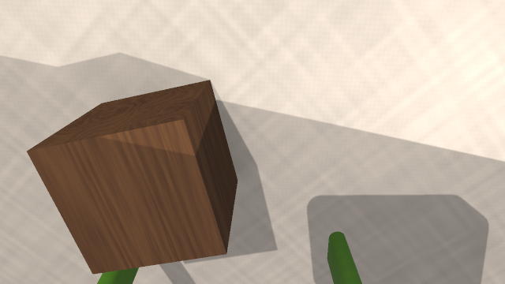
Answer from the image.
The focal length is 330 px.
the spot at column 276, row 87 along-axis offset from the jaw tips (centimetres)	1.3
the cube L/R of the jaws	left
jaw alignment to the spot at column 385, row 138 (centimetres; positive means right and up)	5.1, 3.7
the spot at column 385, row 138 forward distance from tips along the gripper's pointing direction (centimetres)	1.2
